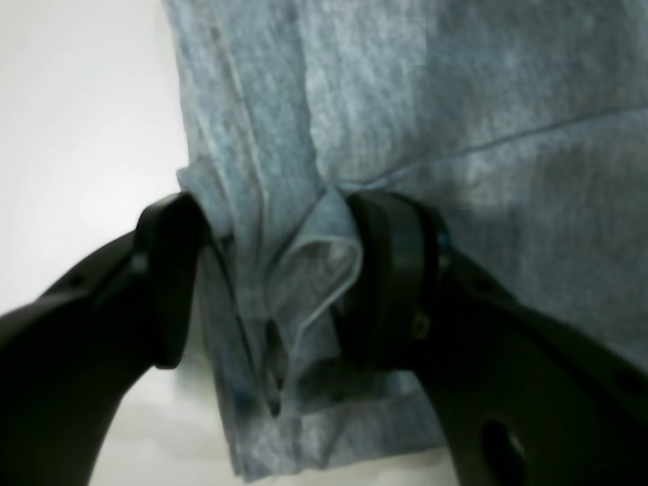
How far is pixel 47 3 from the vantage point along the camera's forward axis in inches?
3.95

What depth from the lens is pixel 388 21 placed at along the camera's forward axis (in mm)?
103

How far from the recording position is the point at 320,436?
4.64 inches

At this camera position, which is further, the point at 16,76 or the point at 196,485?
the point at 196,485

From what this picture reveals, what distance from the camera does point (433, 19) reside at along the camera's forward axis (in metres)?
0.104

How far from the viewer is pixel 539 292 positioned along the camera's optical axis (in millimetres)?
119

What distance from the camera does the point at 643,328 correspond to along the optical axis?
123 millimetres

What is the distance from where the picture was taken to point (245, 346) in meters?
0.112

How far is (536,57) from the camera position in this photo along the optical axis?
0.108 meters

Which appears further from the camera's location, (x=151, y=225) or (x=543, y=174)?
(x=543, y=174)

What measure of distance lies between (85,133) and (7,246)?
0.043 metres

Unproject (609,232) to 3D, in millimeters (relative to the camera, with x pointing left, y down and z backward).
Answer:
(-77, -3, -117)

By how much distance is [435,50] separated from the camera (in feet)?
0.345

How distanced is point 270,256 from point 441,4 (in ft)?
0.249

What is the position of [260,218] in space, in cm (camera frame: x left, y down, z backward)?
(1.6, -0.6, -10.2)

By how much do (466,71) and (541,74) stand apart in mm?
19

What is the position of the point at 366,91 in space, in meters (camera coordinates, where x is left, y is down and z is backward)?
(-0.010, -0.038, -0.104)

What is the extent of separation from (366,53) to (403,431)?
10.4 cm

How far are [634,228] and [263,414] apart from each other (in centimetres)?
11.4

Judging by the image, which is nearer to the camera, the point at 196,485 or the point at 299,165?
the point at 299,165

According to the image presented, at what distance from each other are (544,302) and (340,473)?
0.088 metres
